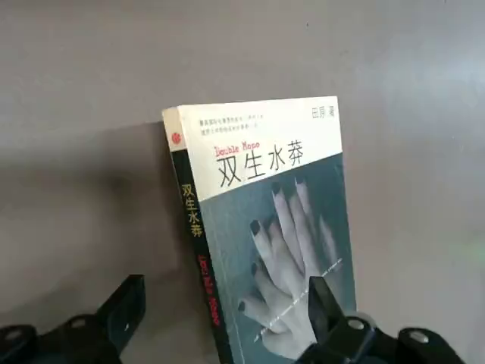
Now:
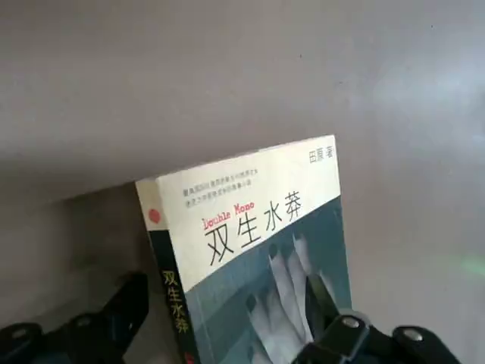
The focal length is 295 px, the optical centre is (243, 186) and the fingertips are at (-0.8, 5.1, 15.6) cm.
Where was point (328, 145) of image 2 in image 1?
[330, 104]
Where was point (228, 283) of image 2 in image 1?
[236, 205]
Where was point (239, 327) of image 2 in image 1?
[244, 243]
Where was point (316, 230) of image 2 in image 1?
[317, 180]
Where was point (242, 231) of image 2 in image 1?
[248, 165]
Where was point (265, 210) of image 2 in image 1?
[269, 151]
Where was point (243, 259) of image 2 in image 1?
[249, 189]
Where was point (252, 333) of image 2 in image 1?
[256, 252]
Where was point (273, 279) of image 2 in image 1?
[275, 212]
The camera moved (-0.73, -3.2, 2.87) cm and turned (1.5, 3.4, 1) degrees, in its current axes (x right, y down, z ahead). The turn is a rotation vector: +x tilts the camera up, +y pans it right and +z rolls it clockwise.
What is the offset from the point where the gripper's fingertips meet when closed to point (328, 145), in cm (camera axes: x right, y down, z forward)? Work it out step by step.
Same point in image 1: (330, 104)
Lens distortion: small
With the camera's turn undone = (330, 104) rotated by (-1.5, -3.4, -1) degrees = (309, 112)
Shift in y = 112 - 145 = -33 px
Pixels from centre = 112 - 186 = -74 px
Depth = (focal length * move down - pixels from centre * move ahead) / shift = (295 * (-3.2) - (-74) * 2.87) / (-33) = (-944 - (-212.38)) / (-33) = -731.62 / (-33) = 22.2 cm
Right of the camera = (x - centre x) * depth / focal length = (328 - 243) * 22.2 / 295 = 6.4 cm
Down from the camera = (y - centre y) * depth / focal length = (145 - 186) * 22.2 / 295 = -3.1 cm
From the fingertips = (right, down, depth) - fingertips = (6.4, -3.1, 22.2) - (-0.8, 5.1, 15.6) = (7.2, -8.2, 6.6) cm
Between the fingers? no
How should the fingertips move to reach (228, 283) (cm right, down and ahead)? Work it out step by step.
Same point in image 1: (236, 205)
Lens distortion: small
With the camera's turn undone = (236, 205) rotated by (-1.5, -3.4, -1) degrees = (219, 213)
Shift in y = 213 - 283 = -70 px
Pixels from centre = 213 - 186 = 27 px
Depth = (focal length * move down - pixels from centre * move ahead) / shift = (295 * (-3.2) - 27 * 2.87) / (-70) = (-944 - 77.49) / (-70) = -1021.49 / (-70) = 14.6 cm
Right of the camera = (x - centre x) * depth / focal length = (228 - 243) * 14.6 / 295 = -0.7 cm
Down from the camera = (y - centre y) * depth / focal length = (283 - 186) * 14.6 / 295 = 4.8 cm
From the fingertips = (right, down, depth) - fingertips = (-0.7, 4.8, 14.6) - (-0.8, 5.1, 15.6) = (0.1, -0.3, -1.0) cm
Between the fingers? yes
